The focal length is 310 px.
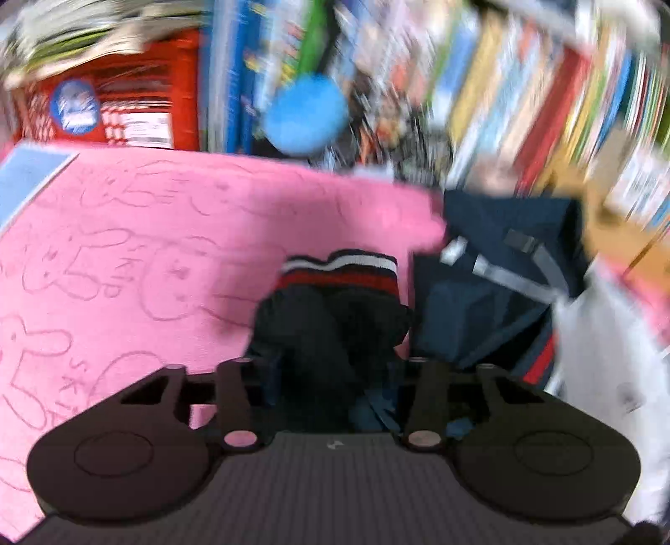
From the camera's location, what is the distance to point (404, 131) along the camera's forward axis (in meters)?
0.299

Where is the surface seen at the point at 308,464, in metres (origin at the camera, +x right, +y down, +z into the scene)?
(-0.005, 0.038, 0.054)

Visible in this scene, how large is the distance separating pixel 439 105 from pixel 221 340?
29.7 centimetres

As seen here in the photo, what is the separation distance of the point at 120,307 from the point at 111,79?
0.231m

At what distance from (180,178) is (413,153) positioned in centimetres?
24.1

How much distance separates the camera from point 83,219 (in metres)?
0.218

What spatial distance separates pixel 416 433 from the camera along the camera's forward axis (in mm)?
62

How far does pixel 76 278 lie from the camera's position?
0.605ft

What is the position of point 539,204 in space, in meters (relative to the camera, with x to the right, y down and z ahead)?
(0.233, -0.076, 0.295)

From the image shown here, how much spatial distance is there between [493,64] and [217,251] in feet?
1.038

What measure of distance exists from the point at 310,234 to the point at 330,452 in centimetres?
21.6

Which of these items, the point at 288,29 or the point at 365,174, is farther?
the point at 365,174

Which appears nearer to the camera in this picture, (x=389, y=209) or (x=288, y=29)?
(x=288, y=29)

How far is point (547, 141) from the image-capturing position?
0.843ft

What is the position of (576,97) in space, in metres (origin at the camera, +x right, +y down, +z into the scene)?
(0.241, -0.174, 0.204)

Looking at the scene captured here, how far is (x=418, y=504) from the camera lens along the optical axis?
0.139 ft

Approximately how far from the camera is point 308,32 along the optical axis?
0.693ft

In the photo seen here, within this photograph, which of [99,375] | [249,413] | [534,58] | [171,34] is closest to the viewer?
[249,413]

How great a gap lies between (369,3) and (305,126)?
0.437 ft

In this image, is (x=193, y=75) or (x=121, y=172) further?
(x=121, y=172)

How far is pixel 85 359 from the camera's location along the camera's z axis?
152 millimetres

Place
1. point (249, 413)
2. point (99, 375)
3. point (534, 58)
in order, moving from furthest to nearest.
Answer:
1. point (534, 58)
2. point (99, 375)
3. point (249, 413)

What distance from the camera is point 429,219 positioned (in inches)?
12.39
